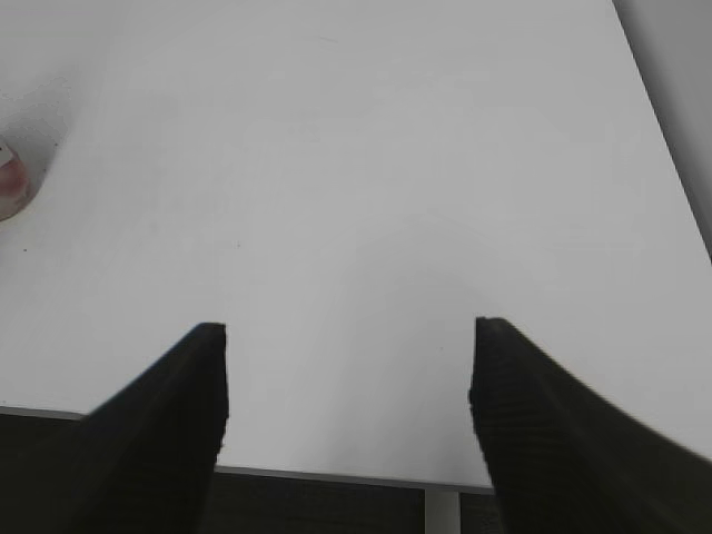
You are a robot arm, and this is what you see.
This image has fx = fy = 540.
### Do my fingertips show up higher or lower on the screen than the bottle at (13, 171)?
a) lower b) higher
a

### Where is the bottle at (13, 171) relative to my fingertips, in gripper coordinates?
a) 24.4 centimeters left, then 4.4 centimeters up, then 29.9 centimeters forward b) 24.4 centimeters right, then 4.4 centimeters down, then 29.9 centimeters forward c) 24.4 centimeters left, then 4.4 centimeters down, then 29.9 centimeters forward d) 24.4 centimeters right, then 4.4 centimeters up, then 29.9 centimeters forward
c

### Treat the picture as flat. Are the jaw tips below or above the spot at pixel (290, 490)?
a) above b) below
a

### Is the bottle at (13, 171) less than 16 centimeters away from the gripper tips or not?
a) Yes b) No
b

